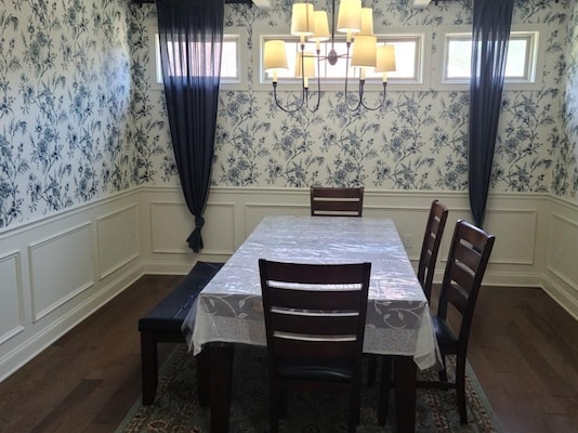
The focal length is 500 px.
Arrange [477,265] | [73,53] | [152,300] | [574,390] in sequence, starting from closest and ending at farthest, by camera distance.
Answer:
[477,265]
[574,390]
[73,53]
[152,300]

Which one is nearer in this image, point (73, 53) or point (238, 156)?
point (73, 53)

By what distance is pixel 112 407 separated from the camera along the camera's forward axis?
259 centimetres

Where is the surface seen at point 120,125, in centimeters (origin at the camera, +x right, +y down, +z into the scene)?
(-142, -78, 426)

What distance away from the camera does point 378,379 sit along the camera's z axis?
9.22ft

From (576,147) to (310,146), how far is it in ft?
7.05

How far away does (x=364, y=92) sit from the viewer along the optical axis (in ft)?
14.1

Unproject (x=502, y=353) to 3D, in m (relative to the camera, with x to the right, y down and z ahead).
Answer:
(1.35, 0.86, 3.14)

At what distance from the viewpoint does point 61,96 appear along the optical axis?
3.34m

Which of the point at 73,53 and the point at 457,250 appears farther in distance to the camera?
the point at 73,53

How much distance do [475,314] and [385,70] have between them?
2.07m

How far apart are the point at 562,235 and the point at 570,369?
57.5 inches

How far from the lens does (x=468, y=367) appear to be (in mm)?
2971

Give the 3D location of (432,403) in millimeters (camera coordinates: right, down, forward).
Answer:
(741, 963, 2589)

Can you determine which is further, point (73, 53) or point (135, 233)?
point (135, 233)

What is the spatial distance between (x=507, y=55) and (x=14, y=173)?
3.75 meters

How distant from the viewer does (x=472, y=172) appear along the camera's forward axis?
13.9ft

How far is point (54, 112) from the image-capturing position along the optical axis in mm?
3276

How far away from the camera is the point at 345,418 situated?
2458 millimetres

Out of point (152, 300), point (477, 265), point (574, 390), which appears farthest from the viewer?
point (152, 300)

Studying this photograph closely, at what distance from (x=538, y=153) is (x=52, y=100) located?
3.82 metres

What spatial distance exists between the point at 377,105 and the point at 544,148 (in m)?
1.49

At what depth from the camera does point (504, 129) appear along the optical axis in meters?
4.25
